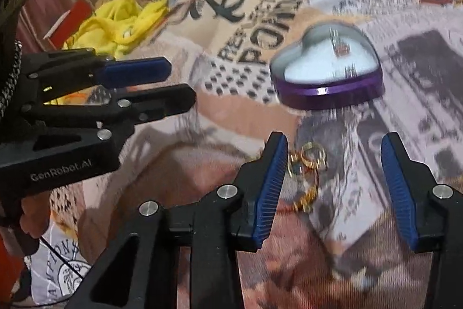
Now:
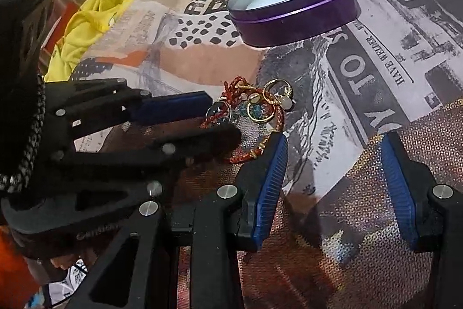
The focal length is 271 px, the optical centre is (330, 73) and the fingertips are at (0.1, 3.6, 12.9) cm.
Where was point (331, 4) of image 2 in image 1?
[364, 85]
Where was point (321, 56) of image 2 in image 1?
[352, 129]
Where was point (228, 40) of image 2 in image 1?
[264, 96]
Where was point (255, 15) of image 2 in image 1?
[297, 84]
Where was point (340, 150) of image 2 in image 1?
[366, 209]
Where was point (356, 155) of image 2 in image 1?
[377, 213]
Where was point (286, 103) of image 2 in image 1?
[321, 166]
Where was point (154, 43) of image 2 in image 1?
[190, 84]
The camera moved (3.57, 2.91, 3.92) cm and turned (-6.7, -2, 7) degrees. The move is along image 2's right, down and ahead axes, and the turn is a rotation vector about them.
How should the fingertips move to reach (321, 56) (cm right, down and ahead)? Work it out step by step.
Match in image 1: (352, 129)
Lens distortion: small
With the camera's turn undone = (352, 129) rotated by (6.7, 2, -7) degrees = (366, 93)
Shift in x = 366 − 321 = 45 px
Pixels from centre = 366 − 330 = 36 px
Depth = (focal length × move right − pixels from centre × move ahead) / shift = (271 × 3.57 − 36 × 3.92) / 45 = (967.47 − 141.12) / 45 = 826.35 / 45 = 18.4 cm
Right of the camera = (x − centre x) × depth / focal length = (321 − 330) × 18.4 / 271 = -0.6 cm
Down from the camera = (y − centre y) × depth / focal length = (56 − 73) × 18.4 / 271 = -1.2 cm
Offset = (right, down, depth) − fingertips = (-0.6, -1.2, 18.4) − (0.1, 3.6, 12.9) = (-0.7, -4.8, 5.5) cm
Would the fingertips close on that exact spot? no
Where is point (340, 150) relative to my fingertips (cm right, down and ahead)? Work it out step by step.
Match in image 1: (366, 209)
Lens distortion: too large to triangulate
Estimated depth ≈ 14.1 cm
Right of the camera = (x − centre x) × depth / focal length = (340 − 330) × 14.1 / 271 = 0.5 cm
Down from the camera = (y − centre y) × depth / focal length = (150 − 73) × 14.1 / 271 = 4.0 cm
Offset = (right, down, depth) − fingertips = (0.5, 4.0, 14.1) − (0.1, 3.6, 12.9) = (0.4, 0.4, 1.2) cm
Would the fingertips close on that exact spot? maybe
